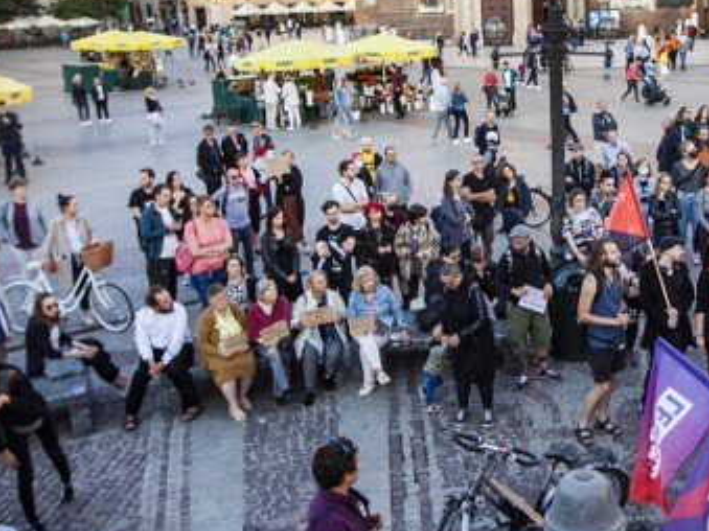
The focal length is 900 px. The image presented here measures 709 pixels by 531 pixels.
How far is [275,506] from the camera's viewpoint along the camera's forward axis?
308 inches

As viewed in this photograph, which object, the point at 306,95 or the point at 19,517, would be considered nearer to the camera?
the point at 19,517

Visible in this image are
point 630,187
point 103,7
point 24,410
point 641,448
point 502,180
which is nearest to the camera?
point 641,448

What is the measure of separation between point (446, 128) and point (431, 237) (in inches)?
578

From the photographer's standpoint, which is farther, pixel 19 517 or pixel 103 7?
pixel 103 7

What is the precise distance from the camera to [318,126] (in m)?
27.8

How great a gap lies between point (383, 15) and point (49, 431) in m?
51.6

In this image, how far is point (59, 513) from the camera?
820 cm

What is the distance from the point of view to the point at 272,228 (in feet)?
36.0

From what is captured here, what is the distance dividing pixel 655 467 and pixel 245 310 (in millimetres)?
4839

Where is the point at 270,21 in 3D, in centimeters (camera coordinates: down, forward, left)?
(-2059, 7803, 663)

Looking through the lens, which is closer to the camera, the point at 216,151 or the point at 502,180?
the point at 502,180

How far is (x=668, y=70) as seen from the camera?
3497 centimetres

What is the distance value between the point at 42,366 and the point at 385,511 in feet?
14.1

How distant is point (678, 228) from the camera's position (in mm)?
12294

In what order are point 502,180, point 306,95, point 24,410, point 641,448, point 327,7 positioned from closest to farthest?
point 641,448 < point 24,410 < point 502,180 < point 306,95 < point 327,7

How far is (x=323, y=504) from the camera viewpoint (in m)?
4.96

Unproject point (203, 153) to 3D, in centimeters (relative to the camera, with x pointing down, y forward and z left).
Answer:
(-189, 1579, 238)

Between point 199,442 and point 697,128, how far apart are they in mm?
9875

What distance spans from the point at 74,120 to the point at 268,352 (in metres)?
24.6

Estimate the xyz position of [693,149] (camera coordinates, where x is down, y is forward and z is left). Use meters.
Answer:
(-1.66, 12.20, -4.83)

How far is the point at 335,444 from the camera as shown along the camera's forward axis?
4.92 meters

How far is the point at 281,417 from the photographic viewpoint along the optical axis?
30.9 feet
